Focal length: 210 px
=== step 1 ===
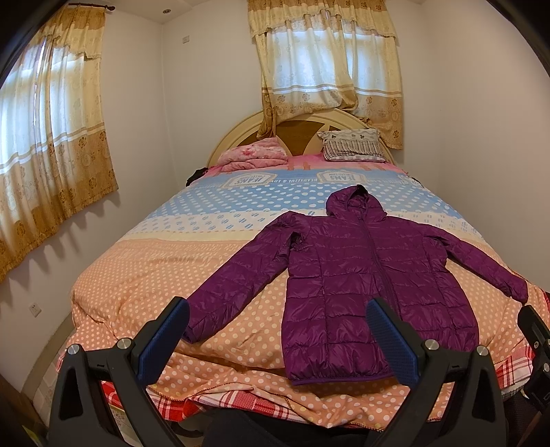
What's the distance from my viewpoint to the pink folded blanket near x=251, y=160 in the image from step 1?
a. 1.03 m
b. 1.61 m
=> b
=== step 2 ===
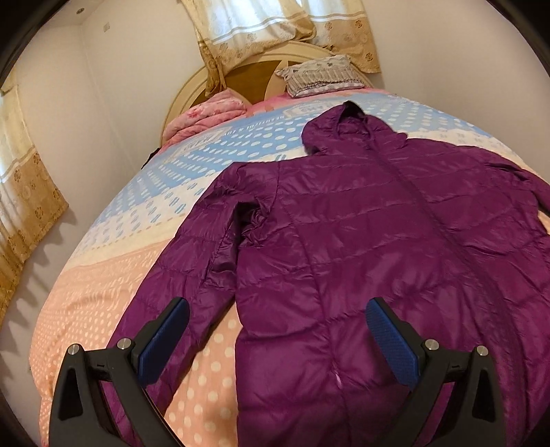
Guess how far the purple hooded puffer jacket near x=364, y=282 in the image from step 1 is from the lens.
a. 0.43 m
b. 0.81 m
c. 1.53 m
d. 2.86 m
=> a
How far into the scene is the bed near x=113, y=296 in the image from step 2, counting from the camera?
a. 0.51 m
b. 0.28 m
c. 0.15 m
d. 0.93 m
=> b
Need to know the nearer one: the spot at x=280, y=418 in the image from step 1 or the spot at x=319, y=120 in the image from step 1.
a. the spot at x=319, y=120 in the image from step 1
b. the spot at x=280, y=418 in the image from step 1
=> b
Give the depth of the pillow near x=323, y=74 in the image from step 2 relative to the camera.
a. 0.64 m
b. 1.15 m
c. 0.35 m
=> b
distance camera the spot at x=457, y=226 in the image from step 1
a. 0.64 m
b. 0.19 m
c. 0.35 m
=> a
